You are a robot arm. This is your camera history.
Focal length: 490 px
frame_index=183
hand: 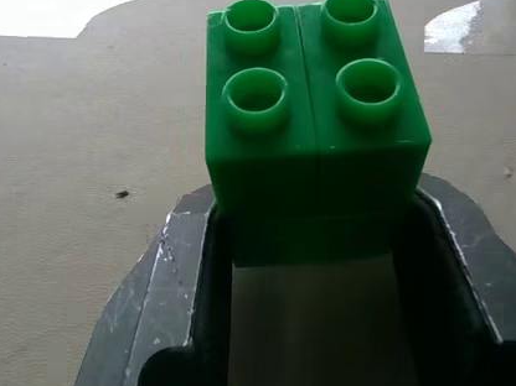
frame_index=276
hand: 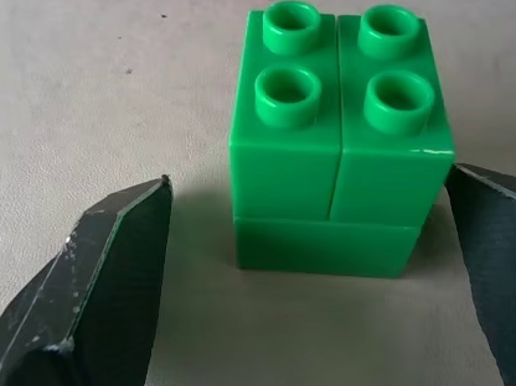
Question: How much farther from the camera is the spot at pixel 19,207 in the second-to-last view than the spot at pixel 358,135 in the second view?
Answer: 5.9 cm

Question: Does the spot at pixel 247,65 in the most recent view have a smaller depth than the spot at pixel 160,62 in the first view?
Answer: yes

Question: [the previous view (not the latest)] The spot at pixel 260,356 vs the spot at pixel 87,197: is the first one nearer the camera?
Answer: yes

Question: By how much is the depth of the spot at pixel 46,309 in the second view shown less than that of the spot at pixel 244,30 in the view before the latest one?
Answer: 2.5 cm

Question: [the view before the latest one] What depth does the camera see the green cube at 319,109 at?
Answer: ~7.5 cm

